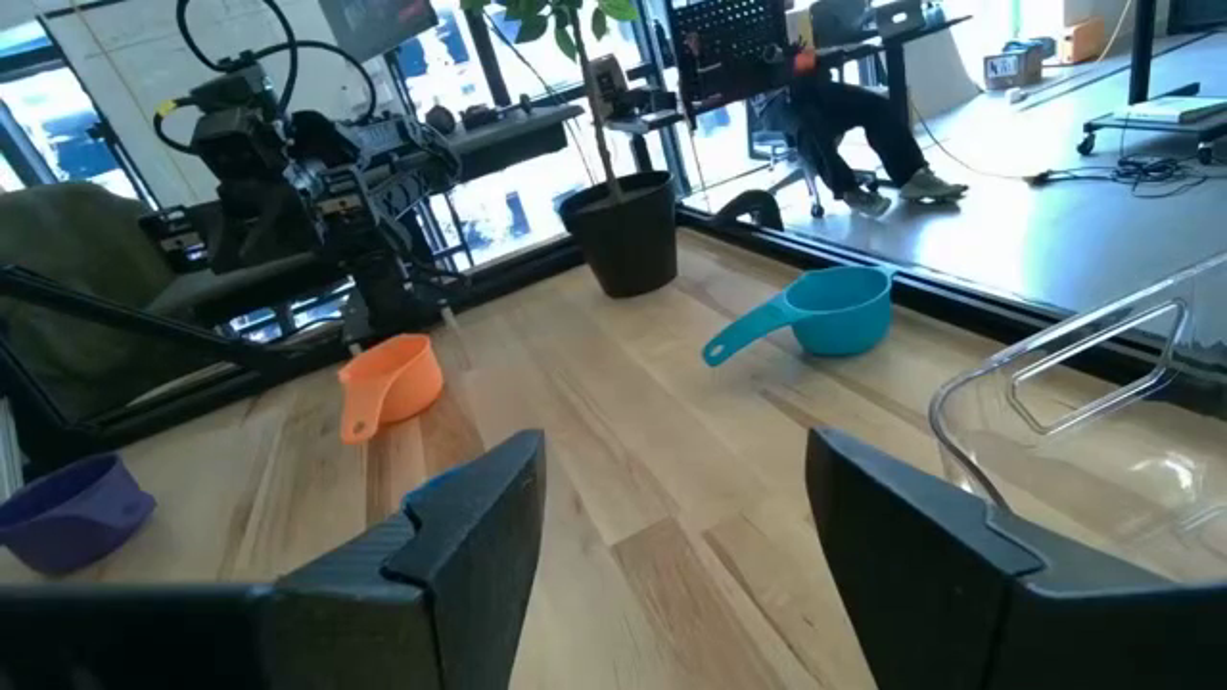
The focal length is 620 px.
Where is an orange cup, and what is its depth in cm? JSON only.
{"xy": [390, 376], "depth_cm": 51.0}
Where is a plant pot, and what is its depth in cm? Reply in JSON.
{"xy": [624, 232], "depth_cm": 59.4}
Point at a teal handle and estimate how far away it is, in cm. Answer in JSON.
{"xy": [773, 315], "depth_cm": 41.8}
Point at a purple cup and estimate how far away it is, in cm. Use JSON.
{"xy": [73, 514], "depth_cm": 44.0}
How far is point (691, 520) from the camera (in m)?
0.329
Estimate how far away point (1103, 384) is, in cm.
33.1
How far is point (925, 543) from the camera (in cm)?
7.2
